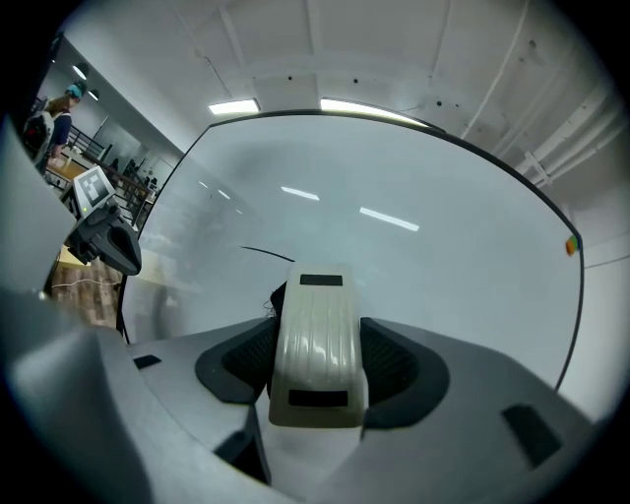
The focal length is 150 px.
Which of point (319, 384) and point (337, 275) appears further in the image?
point (337, 275)

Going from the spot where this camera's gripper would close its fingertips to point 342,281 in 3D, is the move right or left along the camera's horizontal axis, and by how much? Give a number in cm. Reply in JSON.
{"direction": "right", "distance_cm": 2.5}

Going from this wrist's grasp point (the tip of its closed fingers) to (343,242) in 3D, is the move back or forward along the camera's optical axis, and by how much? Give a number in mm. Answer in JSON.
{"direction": "forward", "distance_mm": 64}

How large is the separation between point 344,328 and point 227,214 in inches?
9.87

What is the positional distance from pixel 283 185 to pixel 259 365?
0.728 feet

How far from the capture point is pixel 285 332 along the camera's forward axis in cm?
8.3

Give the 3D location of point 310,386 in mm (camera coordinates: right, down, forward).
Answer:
(-3, 78, 66)

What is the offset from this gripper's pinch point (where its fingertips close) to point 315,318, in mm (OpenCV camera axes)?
(6, -8, -18)

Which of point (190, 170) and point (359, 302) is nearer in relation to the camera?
point (359, 302)

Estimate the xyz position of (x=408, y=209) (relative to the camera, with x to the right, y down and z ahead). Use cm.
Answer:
(11.1, -4.6, 16.2)

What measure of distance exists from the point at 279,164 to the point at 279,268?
179 millimetres

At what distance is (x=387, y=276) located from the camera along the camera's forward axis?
14.9cm

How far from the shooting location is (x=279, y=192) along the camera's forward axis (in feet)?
0.710

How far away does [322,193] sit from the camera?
197 millimetres

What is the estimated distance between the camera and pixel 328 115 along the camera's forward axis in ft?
0.821

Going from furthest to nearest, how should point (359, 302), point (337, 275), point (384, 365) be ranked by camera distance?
1. point (359, 302)
2. point (337, 275)
3. point (384, 365)

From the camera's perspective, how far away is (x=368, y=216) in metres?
0.172

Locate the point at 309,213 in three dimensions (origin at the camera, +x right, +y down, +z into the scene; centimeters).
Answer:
(-0.9, -4.5, 19.2)

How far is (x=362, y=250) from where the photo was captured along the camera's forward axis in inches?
6.40

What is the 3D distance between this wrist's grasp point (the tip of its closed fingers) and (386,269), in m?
0.098

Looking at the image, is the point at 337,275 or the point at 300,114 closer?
the point at 337,275

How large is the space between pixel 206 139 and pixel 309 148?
18.86 inches

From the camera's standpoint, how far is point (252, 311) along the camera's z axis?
173mm

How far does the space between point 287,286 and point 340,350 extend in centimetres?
5.3

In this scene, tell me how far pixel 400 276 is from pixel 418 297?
0.031 m

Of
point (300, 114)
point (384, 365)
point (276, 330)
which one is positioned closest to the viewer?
point (384, 365)

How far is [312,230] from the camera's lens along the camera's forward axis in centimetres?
18.4
